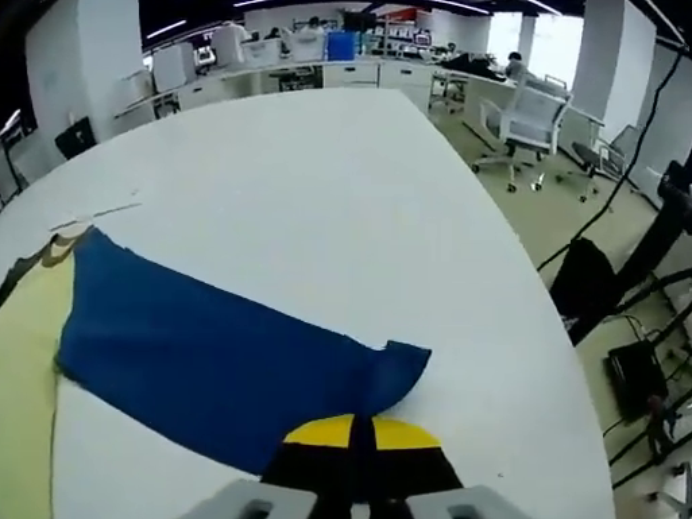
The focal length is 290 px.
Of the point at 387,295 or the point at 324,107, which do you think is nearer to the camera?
the point at 387,295

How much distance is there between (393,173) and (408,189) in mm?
39

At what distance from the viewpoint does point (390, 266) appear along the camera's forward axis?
21.3cm

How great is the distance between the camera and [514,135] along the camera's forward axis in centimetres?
154.5

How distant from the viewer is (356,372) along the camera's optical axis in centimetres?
15.1

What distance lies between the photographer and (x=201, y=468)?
0.11 m

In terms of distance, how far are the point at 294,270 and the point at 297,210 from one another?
0.08 meters

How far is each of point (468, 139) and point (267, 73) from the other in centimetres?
288.1

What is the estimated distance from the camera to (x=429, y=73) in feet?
5.64

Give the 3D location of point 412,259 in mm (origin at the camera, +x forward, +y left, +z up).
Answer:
(218, -52, 0)

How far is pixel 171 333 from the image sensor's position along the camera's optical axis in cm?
16.8

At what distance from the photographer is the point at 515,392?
136 millimetres

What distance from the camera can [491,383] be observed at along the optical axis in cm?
14.2

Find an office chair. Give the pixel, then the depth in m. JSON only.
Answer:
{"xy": [533, 127], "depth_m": 1.542}

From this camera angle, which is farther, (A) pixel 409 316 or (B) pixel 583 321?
(B) pixel 583 321

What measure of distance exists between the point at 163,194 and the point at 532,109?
2.19m

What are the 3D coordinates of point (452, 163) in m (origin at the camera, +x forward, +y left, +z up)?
(0.350, -0.142, 0.132)

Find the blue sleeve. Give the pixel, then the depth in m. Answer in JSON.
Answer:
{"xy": [209, 357], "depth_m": 0.157}

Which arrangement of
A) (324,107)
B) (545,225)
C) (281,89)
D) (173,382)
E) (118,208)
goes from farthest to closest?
(281,89) → (545,225) → (324,107) → (118,208) → (173,382)
